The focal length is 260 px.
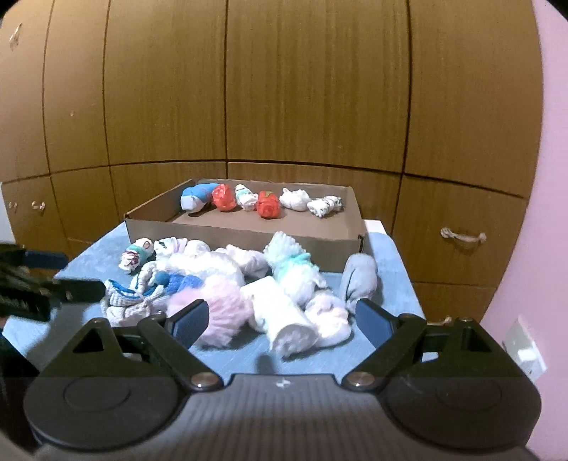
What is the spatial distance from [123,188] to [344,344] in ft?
1.97

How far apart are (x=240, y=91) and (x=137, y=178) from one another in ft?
1.01

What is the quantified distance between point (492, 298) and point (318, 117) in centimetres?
58.0

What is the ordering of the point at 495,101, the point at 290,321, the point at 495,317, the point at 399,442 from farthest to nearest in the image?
1. the point at 495,317
2. the point at 495,101
3. the point at 290,321
4. the point at 399,442

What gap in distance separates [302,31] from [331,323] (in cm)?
43.4

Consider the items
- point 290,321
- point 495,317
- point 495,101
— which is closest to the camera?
point 290,321

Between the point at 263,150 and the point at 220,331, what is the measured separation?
0.35m

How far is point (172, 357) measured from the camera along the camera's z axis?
0.07 m

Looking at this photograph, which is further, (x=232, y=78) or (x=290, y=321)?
(x=232, y=78)

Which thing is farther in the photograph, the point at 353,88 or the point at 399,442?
the point at 353,88

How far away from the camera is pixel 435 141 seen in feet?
1.26

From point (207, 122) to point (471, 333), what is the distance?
0.50m

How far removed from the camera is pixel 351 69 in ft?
1.16

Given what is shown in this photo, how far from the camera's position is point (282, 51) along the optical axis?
354 mm

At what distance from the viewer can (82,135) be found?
1.578 feet

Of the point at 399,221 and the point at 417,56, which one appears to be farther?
the point at 399,221

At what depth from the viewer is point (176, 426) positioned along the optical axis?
0.04 meters

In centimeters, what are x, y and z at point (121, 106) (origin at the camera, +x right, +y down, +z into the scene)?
(-37.1, -30.4, 43.4)

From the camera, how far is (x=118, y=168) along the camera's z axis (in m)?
0.51

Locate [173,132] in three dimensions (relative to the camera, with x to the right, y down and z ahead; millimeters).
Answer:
(-232, -224, 454)

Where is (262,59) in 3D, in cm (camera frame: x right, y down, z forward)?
(-4.7, -31.4, 36.5)

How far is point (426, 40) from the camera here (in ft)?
0.98

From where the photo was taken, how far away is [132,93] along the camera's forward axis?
41.6 cm
